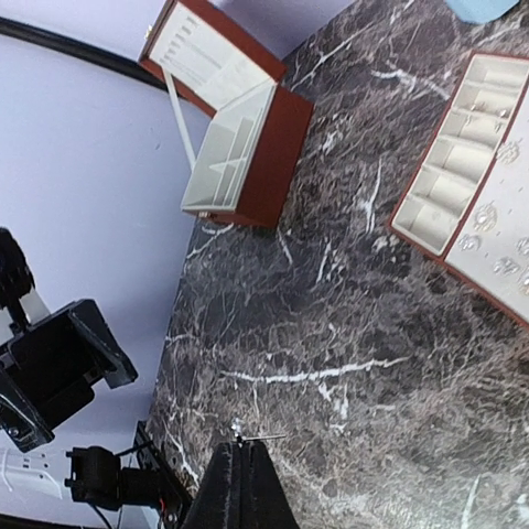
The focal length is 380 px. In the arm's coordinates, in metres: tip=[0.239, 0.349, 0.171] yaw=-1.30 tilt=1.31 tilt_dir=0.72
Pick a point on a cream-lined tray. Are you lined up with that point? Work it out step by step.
Cream-lined tray: at (447, 198)
Spot straight below the gripper: (489, 443)
Gap right in the picture ≈ 0.029 m (measured parallel to the ground, though from here the point appears left of the landing spot)
Gap up in the picture ≈ 0.152 m
Picture right, in the arm's axes = (cos(yaw), sin(yaw)) = (cos(-1.30), sin(-1.30)) = (0.267, -0.964)
Picture up, in the arm's axes = (-sin(yaw), cos(yaw)) = (0.964, 0.267)
Move = gap right * picture right + gap up * picture up = 0.029 * (0.267, -0.964) + 0.152 * (0.964, 0.267) = (0.154, 0.013) m
New position = tip + move = (0.239, 0.349) + (0.154, 0.013) = (0.393, 0.362) m
Distance to move = sqrt(0.154^2 + 0.013^2) = 0.155 m
Lined up (within 0.02 m)? 0.155 >= 0.02, so no
